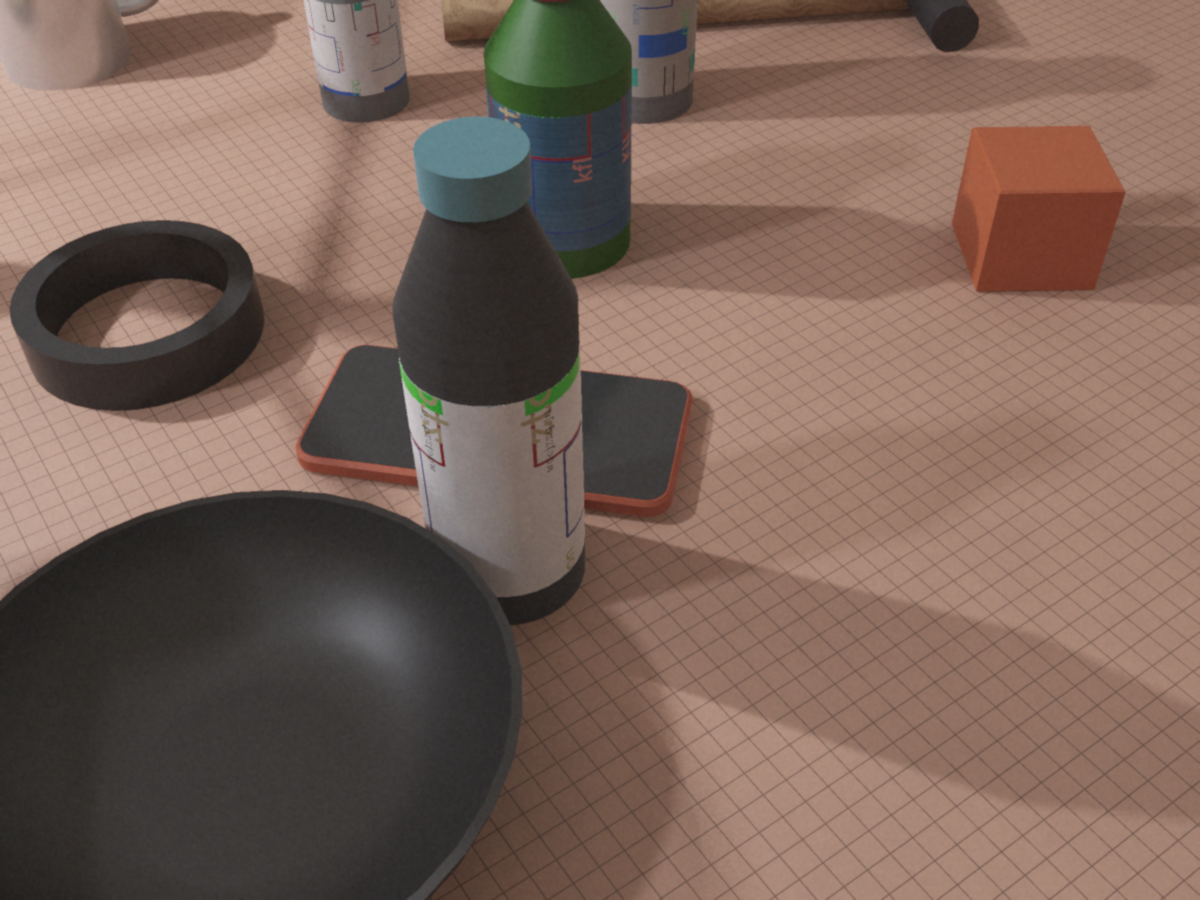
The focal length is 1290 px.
Operator: What's the depth of point (52, 622) in this frame?
a) 39.6 cm
b) 17.4 cm
c) 26.2 cm
d) 11.5 cm
Robot: a) 39.6 cm
Operator: How much more remote from the camera is the block @ (1036, 208) than point (57, 622)?
a) 12.8 cm
b) 20.8 cm
Robot: a) 12.8 cm
Operator: What is the distance between the block @ (1036, 208) and the bottle @ (493, 369), measured point to point?
a) 28.0 cm
b) 16.3 cm
c) 83.1 cm
d) 48.2 cm
Robot: a) 28.0 cm
Operator: From where this photo was taken, how far away is the bottle @ (493, 369)?
a) 102.1 cm
b) 35.0 cm
c) 59.8 cm
Robot: b) 35.0 cm
Operator: dist point (259, 132) to point (52, 622)?
a) 127.8 cm
b) 33.6 cm
c) 52.4 cm
d) 81.9 cm
Robot: b) 33.6 cm
Operator: When you look at this picture and think about how far things are from the camera, which would you say is nearer, point (228, 633) or point (259, 132)?
a) point (228, 633)
b) point (259, 132)
Robot: a) point (228, 633)
Operator: What's the depth of point (1152, 275) in this frame?
a) 85.5 cm
b) 56.2 cm
c) 130.2 cm
Robot: b) 56.2 cm
